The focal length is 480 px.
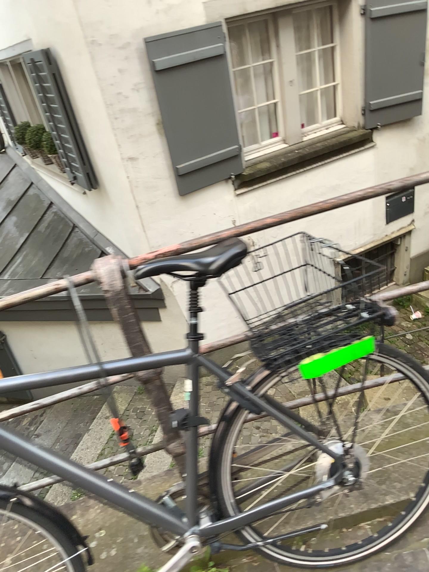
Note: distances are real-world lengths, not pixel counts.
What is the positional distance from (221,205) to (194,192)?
1.00 feet

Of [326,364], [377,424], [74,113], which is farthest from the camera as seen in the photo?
[74,113]

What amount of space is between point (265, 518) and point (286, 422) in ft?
1.76

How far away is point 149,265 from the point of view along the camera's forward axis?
46.8 inches

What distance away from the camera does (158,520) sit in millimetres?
1288

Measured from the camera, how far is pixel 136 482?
5.64 feet

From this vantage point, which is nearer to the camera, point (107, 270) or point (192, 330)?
point (107, 270)

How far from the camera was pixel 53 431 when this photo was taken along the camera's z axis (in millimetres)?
4789

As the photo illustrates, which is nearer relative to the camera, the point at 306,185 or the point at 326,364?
the point at 326,364

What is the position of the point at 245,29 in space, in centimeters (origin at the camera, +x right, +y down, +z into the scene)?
(27, -223, 416)

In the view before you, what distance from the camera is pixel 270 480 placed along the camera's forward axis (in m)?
1.50

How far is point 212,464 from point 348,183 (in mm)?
3822

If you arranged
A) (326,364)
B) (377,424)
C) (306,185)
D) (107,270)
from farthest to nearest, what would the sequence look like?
(306,185)
(377,424)
(107,270)
(326,364)

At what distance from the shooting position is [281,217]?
113 centimetres

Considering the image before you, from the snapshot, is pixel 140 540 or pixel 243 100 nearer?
pixel 140 540

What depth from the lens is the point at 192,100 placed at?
12.4ft

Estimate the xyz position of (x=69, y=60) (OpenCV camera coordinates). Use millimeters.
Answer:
(-1154, -1769, 3762)

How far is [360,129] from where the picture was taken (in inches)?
182

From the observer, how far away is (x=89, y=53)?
11.1ft

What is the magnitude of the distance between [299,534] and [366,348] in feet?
2.52

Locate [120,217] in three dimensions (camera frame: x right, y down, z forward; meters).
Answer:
(-0.87, -0.62, 4.39)

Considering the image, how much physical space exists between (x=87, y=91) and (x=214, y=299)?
7.06 feet

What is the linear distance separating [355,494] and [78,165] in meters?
3.98
